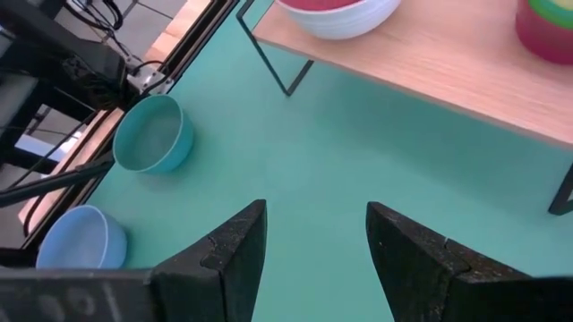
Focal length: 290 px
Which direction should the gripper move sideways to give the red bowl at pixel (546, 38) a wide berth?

left

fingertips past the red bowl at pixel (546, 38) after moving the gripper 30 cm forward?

yes

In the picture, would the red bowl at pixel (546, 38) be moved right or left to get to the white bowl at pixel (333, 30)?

left

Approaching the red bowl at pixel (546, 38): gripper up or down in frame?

up

